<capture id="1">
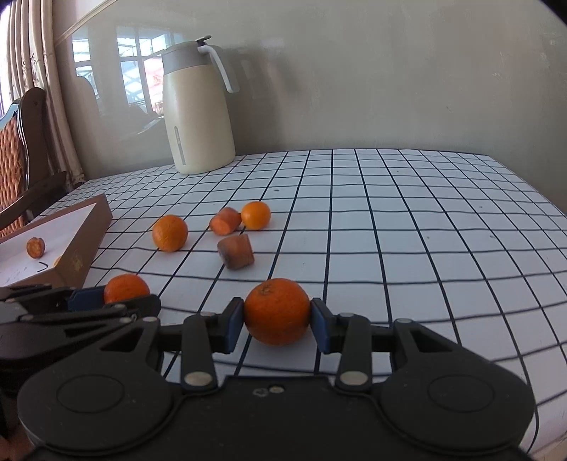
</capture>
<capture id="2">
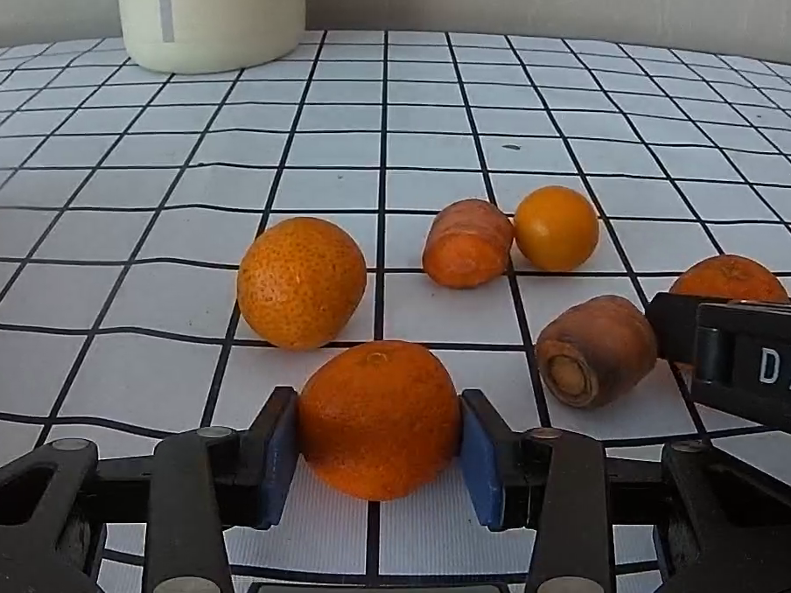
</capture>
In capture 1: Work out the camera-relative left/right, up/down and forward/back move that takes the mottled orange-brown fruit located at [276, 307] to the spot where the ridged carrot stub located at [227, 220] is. 53 mm to the left, 55 mm up, 153 mm forward
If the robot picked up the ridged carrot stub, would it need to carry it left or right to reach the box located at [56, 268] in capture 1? left
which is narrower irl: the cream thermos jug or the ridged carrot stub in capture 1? the ridged carrot stub
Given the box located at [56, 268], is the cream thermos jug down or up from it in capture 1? up
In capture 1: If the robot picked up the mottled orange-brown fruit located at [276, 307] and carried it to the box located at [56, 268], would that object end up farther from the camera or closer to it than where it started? farther
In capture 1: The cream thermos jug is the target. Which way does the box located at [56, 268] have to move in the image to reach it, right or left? right
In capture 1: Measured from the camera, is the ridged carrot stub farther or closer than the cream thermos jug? closer
